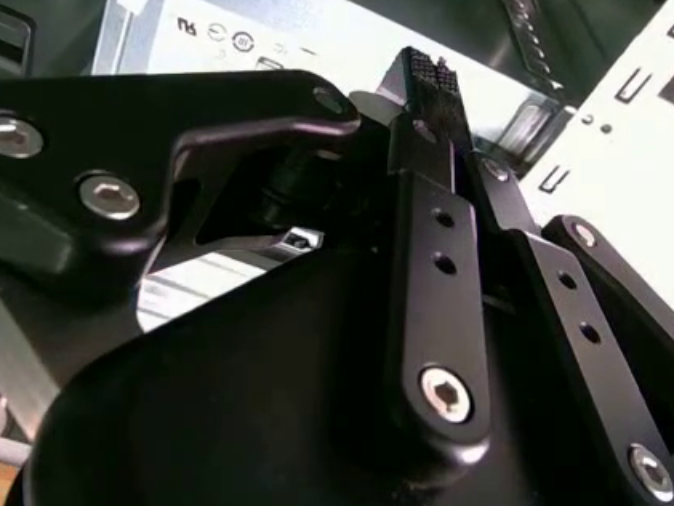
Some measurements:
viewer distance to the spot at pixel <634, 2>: 7.7in
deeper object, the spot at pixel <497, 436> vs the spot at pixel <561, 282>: the spot at pixel <561, 282>
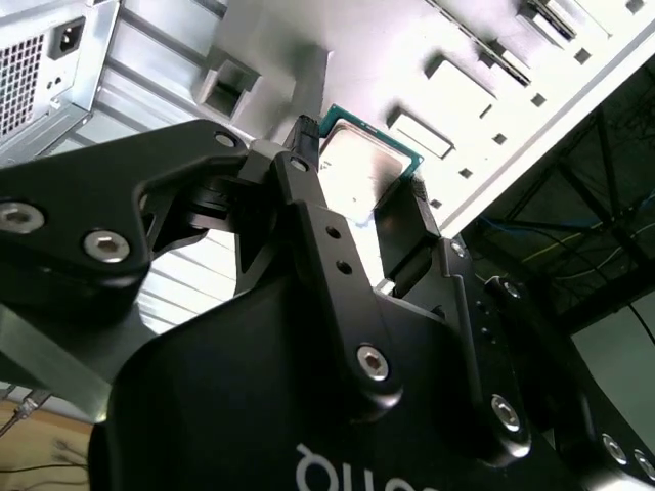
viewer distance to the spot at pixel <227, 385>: 2.4in
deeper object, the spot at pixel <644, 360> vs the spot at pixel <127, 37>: the spot at pixel <644, 360>
